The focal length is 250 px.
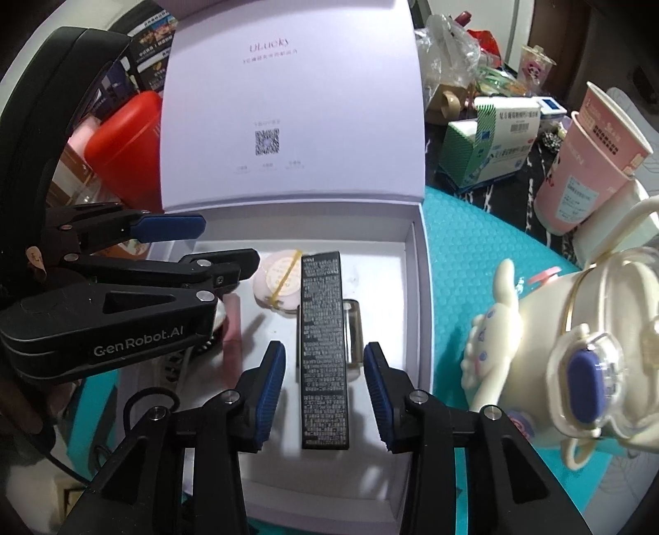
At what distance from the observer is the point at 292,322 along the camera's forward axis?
0.199 meters

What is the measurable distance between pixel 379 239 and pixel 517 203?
18.9cm

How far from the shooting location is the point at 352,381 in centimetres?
17.6

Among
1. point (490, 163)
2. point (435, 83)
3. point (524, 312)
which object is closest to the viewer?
point (524, 312)

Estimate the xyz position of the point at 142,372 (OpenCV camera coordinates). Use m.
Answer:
(-0.156, 0.078, 0.165)

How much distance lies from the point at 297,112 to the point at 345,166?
54 mm

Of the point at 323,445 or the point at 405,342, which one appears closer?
the point at 323,445

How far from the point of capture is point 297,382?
180 millimetres

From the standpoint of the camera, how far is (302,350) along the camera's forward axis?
0.444 feet

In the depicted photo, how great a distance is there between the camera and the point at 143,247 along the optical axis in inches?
9.10

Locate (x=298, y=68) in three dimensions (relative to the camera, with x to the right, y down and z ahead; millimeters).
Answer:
(-19, -154, 136)

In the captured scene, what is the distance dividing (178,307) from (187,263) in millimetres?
32

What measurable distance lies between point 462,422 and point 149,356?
0.344 feet

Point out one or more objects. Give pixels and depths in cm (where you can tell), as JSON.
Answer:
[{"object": "open lavender box", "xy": [426, 288], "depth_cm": 14.6}, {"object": "cream cartoon kettle", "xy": [556, 350]}, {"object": "teal desk", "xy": [474, 255], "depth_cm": 19.6}]

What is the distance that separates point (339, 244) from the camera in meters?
0.218

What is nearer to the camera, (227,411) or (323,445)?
(227,411)

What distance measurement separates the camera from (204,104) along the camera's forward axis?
0.505ft

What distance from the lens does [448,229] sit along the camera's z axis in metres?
0.207
